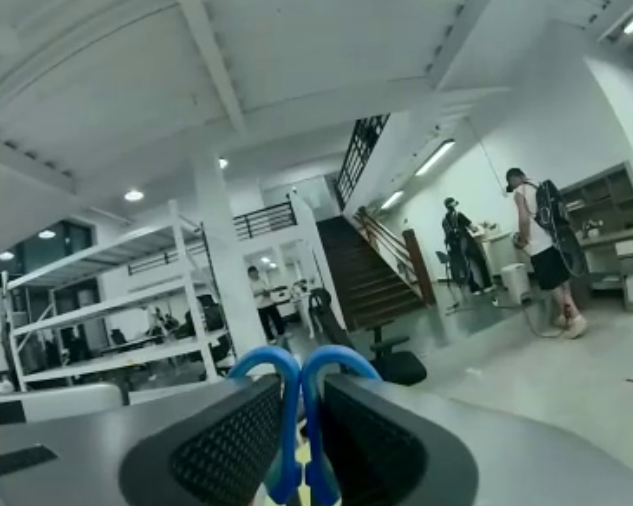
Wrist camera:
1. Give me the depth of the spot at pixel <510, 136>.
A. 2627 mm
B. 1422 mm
A. 2627 mm
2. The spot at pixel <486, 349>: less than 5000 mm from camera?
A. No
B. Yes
B. Yes
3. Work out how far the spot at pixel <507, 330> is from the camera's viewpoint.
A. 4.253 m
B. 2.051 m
B. 2.051 m
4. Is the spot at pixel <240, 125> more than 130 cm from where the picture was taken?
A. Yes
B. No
A. Yes
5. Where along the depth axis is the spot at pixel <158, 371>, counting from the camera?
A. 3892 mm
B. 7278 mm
A. 3892 mm
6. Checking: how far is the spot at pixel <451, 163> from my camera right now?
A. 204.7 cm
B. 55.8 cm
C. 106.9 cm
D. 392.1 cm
D. 392.1 cm
